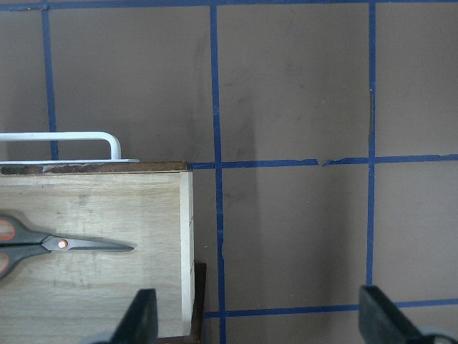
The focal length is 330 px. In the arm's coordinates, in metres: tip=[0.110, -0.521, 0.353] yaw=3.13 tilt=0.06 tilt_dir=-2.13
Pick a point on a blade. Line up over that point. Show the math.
Blade: pixel (54, 243)
Where the gripper would land: (232, 199)
Error right in the picture ≈ -0.212 m
Error up in the picture ≈ -0.030 m
Picture right, in the arm's axes = (cos(yaw), sin(yaw)) = (cos(3.13), sin(3.13)) = (-1.000, 0.012)
Picture up, in the arm's axes = (-sin(yaw), cos(yaw)) = (-0.012, -1.000)
Move = error right × picture right + error up × picture up = -0.212 × (-1.000, 0.012) + (-0.030) × (-0.012, -1.000) = (0.212, 0.027) m
Goal = tip + move = (0.110, -0.521) + (0.212, 0.027) = (0.322, -0.494) m
Distance to move = √(0.212² + 0.027²) = 0.214 m
Lined up to begin with (within 0.02 m)? 0.214 ≥ 0.02, so no
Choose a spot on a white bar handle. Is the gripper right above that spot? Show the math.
White bar handle: pixel (26, 137)
Where the gripper would land: (232, 199)
Error right in the picture ≈ -0.236 m
Error up in the picture ≈ 0.091 m
Picture right, in the arm's axes = (cos(yaw), sin(yaw)) = (cos(3.13), sin(3.13)) = (-1.000, 0.012)
Picture up, in the arm's axes = (-sin(yaw), cos(yaw)) = (-0.012, -1.000)
Move = error right × picture right + error up × picture up = -0.236 × (-1.000, 0.012) + 0.091 × (-0.012, -1.000) = (0.235, -0.094) m
Goal = tip + move = (0.110, -0.521) + (0.235, -0.094) = (0.345, -0.615) m
Distance to move = √(0.235² + (-0.094)²) = 0.253 m
Lined up (within 0.02 m)? 0.253 ≥ 0.02, so no
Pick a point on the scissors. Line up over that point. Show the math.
Scissors: pixel (21, 243)
Where the gripper would land: (232, 199)
Error right in the picture ≈ -0.248 m
Error up in the picture ≈ -0.030 m
Picture right, in the arm's axes = (cos(yaw), sin(yaw)) = (cos(3.13), sin(3.13)) = (-1.000, 0.012)
Picture up, in the arm's axes = (-sin(yaw), cos(yaw)) = (-0.012, -1.000)
Move = error right × picture right + error up × picture up = -0.248 × (-1.000, 0.012) + (-0.030) × (-0.012, -1.000) = (0.248, 0.027) m
Goal = tip + move = (0.110, -0.521) + (0.248, 0.027) = (0.358, -0.494) m
Distance to move = √(0.248² + 0.027²) = 0.249 m
Lined up to begin with (within 0.02 m)? 0.249 ≥ 0.02, so no
